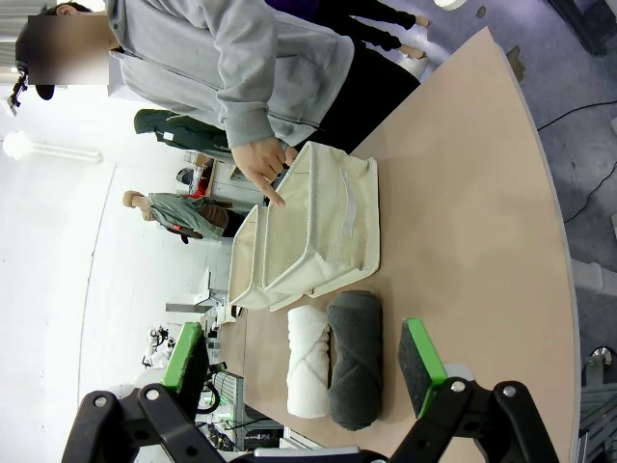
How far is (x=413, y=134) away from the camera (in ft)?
1.764

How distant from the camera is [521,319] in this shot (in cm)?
30.6

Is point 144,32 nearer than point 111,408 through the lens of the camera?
No

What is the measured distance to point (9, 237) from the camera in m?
4.156

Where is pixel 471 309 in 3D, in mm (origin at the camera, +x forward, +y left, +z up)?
(372, -188, -82)

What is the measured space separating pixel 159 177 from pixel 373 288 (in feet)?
21.450

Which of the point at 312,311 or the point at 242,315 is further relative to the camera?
the point at 242,315

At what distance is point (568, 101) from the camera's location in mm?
1003

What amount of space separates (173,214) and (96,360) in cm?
319.0

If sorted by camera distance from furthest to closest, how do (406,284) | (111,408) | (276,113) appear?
(276,113)
(406,284)
(111,408)

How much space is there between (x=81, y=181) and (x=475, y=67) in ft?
21.668

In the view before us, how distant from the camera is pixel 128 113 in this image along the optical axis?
4703 millimetres

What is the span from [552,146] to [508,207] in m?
1.070

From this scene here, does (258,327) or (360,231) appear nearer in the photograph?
(360,231)

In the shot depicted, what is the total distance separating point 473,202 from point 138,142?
615.8 cm

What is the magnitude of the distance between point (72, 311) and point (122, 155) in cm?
293.4

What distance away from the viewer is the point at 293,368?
0.628 m

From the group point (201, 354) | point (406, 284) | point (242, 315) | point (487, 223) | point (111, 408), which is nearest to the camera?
point (111, 408)

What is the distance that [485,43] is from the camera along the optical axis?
39.6 cm

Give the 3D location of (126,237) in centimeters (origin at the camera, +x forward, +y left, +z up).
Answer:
(538.2, 309.3, 0.9)

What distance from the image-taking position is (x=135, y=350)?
452.8cm

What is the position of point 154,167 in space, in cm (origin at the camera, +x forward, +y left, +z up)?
(620.6, 298.1, 136.3)

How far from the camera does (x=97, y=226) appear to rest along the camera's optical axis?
203.65 inches
